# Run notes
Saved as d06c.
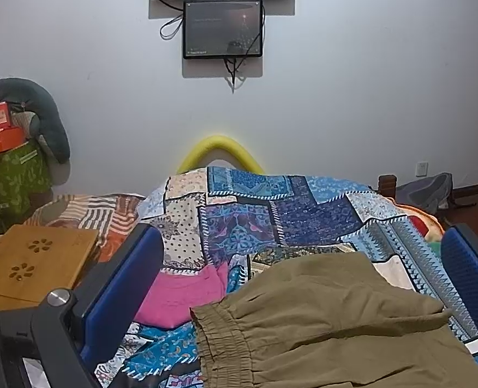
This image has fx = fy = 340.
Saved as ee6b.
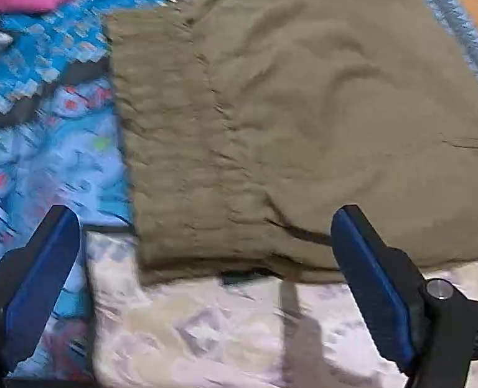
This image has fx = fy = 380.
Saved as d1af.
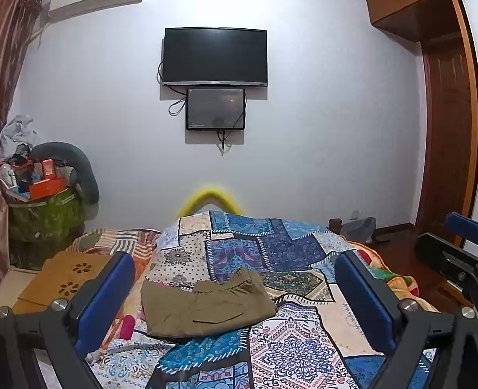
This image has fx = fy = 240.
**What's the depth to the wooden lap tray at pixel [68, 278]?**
Around 0.65 meters

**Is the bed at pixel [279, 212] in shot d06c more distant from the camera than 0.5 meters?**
Yes

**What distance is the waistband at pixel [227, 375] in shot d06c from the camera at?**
Around 0.37 meters

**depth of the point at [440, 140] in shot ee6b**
Around 0.22 meters

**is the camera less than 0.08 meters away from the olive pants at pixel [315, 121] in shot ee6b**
No

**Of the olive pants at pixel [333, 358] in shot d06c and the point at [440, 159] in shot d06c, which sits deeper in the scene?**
The point at [440, 159] in shot d06c

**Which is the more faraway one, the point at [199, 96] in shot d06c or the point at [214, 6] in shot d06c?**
The point at [199, 96] in shot d06c

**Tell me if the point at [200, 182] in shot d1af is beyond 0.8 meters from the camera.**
Yes

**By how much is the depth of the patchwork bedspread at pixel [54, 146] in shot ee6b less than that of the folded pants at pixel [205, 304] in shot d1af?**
0.33 meters

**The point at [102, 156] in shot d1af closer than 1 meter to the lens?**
No

